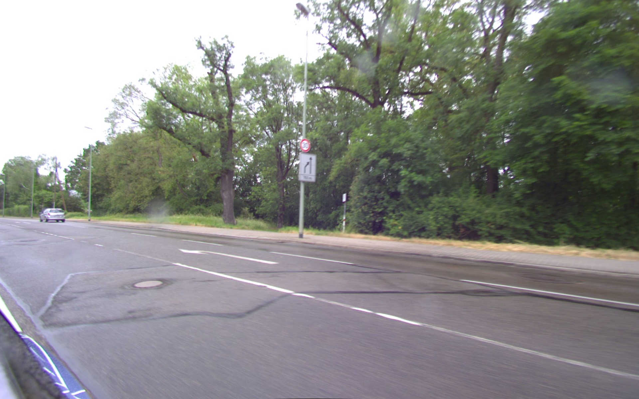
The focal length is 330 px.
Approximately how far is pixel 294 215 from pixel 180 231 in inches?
1492

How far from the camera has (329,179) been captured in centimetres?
2819

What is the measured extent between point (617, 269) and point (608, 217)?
6.46 m

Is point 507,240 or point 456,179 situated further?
point 456,179

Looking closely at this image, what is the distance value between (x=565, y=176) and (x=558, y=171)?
44.9 inches

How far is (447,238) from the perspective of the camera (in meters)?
13.2

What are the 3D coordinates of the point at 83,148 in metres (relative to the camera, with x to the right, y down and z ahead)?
(-44.06, -9.33, 63.36)

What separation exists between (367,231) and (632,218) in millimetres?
10350

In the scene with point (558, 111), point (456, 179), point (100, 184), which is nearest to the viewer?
point (558, 111)

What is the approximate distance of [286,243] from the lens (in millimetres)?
13457

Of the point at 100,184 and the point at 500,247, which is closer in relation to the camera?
the point at 500,247

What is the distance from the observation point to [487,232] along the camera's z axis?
13439mm

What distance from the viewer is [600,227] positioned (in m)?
12.6

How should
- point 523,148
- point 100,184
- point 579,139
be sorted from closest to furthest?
point 579,139 → point 523,148 → point 100,184

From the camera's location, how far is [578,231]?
41.9 ft

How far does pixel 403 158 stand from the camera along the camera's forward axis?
50.9 ft

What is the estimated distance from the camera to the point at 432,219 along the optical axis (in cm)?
1385

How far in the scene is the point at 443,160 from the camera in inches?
608

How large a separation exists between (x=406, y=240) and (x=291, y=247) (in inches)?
194

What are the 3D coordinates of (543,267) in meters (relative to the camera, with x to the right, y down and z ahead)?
(5.88, 1.72, 8.52)

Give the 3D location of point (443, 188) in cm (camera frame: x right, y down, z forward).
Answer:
(578, -42, 1483)

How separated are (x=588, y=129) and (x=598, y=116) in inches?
15.8

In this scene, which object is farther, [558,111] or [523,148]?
[523,148]
